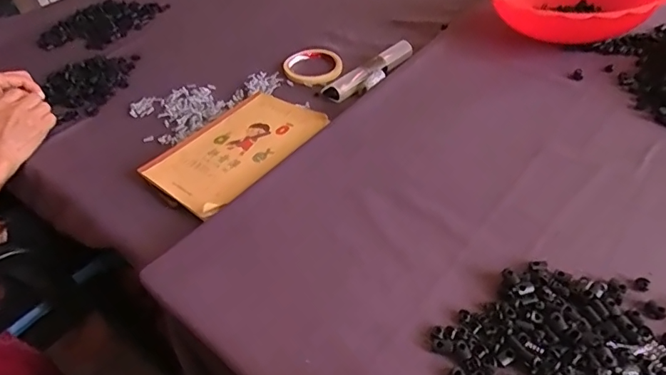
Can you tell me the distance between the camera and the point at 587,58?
65.0cm

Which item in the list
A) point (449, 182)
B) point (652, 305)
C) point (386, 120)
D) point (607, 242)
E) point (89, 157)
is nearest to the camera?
point (652, 305)

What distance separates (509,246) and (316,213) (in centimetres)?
19.1

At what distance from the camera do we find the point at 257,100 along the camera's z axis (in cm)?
69.1

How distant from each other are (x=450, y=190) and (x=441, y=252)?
78 millimetres

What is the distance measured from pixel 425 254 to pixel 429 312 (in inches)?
2.43

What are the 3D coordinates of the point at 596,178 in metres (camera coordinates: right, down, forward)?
(0.271, -0.009, 0.478)

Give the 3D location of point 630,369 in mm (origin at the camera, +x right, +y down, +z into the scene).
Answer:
(214, 131, 334)

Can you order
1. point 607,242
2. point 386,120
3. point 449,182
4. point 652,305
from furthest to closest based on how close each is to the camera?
point 386,120 > point 449,182 > point 607,242 > point 652,305

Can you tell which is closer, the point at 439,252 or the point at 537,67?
the point at 439,252

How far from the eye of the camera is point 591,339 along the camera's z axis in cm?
35.1

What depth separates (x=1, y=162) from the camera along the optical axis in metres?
0.604

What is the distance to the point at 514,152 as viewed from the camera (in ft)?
1.667

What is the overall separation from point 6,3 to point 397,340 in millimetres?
2204

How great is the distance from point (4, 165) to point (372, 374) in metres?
0.553

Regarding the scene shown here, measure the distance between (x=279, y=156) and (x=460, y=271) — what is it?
0.876 feet

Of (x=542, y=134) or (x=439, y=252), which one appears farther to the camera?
(x=542, y=134)

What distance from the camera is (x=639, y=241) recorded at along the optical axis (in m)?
0.423

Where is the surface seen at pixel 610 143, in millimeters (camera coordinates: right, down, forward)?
(306, -48, 512)

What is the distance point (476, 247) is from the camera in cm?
43.3

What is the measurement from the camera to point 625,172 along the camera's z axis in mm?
480

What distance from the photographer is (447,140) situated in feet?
1.745
